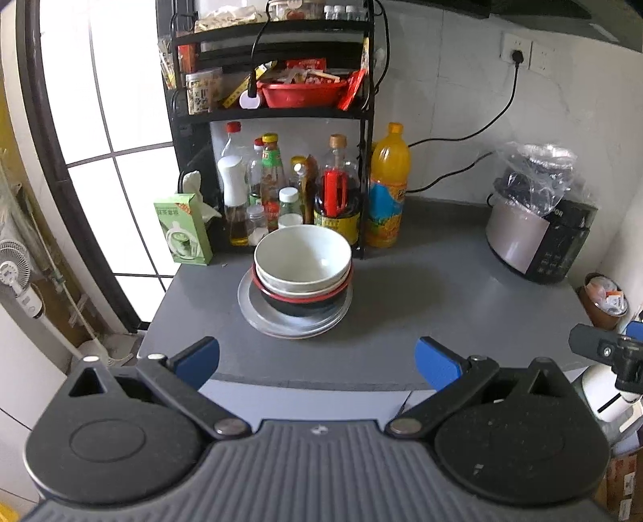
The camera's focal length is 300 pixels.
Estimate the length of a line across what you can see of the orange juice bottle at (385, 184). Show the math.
True size ≈ 7.4 cm
Opposite edges: (370, 183), (406, 186)
Apparent size = √((406 - 370)² + (186 - 183)²) = 36 px
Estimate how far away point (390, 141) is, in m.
0.53
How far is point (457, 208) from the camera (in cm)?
77.4
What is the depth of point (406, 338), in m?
0.50
